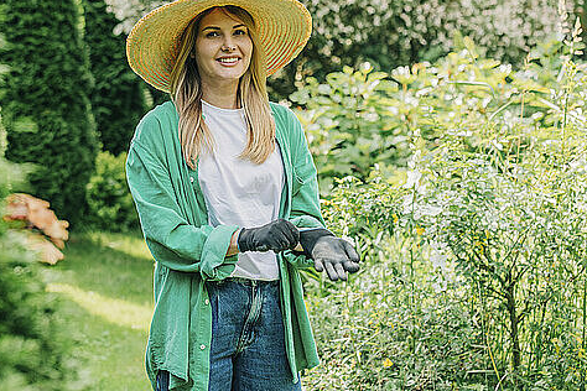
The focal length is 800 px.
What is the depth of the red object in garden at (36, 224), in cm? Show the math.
Edge pixels: (10, 193), (64, 258)
Real span: about 36.2 cm
Span in pixels = sqrt((64 - 10)^2 + (258 - 193)^2) = 85 px
Depth = focal length * real span / span in pixels = 800 * 36.2 / 85 = 340.7 cm
